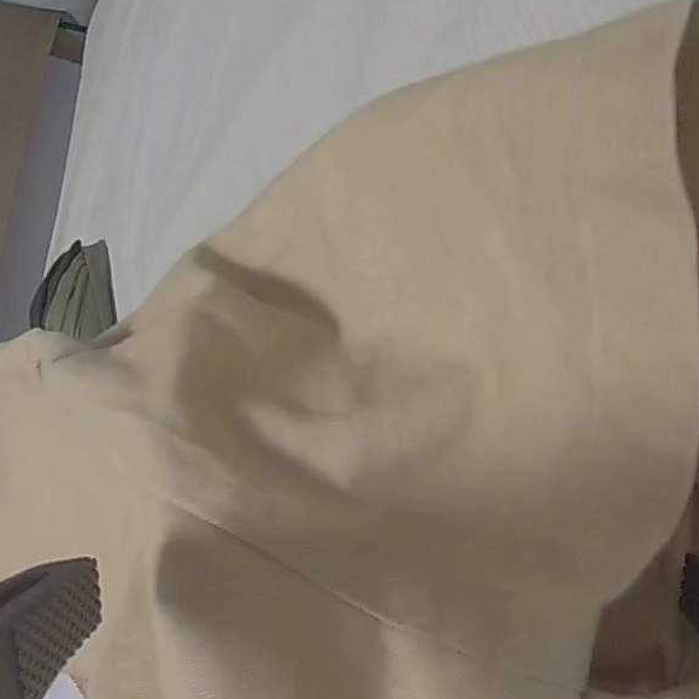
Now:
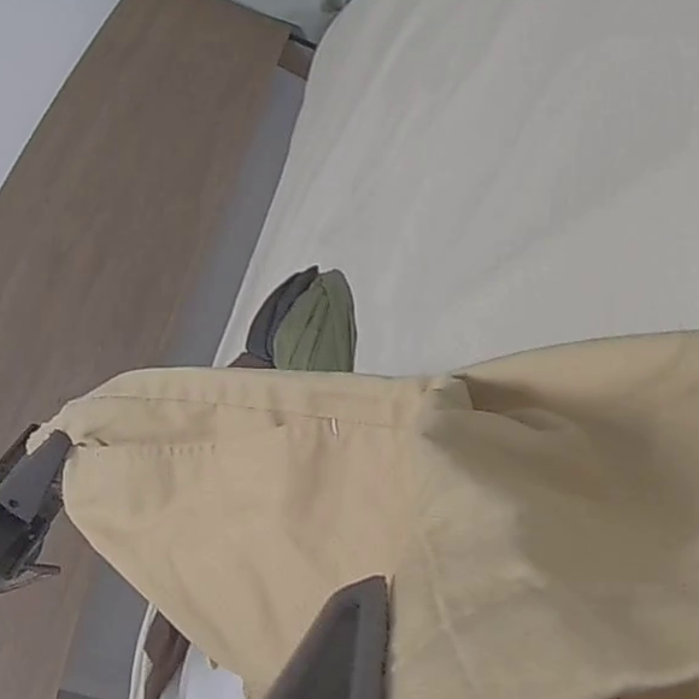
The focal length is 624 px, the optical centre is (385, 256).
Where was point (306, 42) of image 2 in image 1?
[76, 27]
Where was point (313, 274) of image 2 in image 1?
[76, 249]
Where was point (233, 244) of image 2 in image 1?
[31, 241]
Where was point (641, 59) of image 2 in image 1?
out of view
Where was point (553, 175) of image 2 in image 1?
[222, 81]
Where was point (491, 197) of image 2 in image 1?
[185, 122]
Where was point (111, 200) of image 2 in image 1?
out of view
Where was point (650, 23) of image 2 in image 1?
out of view
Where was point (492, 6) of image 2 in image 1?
out of view
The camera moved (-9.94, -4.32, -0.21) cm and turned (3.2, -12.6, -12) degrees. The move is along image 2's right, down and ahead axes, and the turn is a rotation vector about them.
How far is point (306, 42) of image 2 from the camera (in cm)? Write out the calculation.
In image 1: (76, 27)
Lens distortion: too large to triangulate
Estimated depth ~ 149.0 cm
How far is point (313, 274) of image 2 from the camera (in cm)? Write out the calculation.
In image 1: (76, 249)
Lens distortion: too large to triangulate
Estimated depth ~ 67.8 cm
